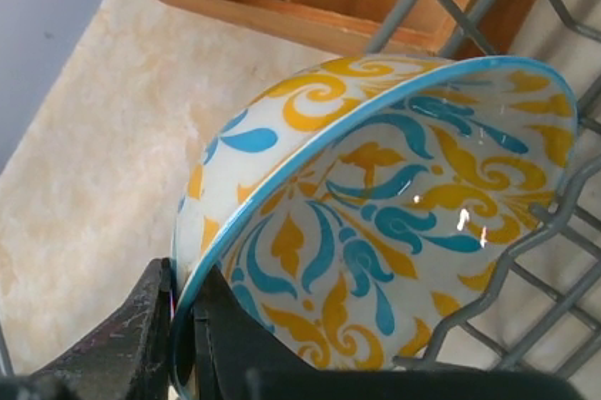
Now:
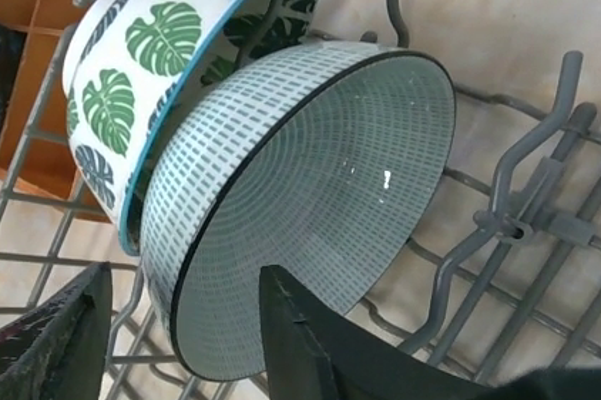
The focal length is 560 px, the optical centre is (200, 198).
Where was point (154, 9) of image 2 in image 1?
out of view
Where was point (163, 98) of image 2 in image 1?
out of view
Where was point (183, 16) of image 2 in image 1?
out of view
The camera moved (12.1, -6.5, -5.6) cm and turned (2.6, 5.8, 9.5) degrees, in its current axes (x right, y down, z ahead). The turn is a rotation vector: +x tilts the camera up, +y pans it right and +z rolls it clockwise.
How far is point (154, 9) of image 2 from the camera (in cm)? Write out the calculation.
Same point in image 1: out of view, so can't triangulate
Estimated depth ≈ 15.9 cm
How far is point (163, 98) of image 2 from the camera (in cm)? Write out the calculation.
Same point in image 1: out of view, so can't triangulate
Estimated depth ≈ 14.7 cm
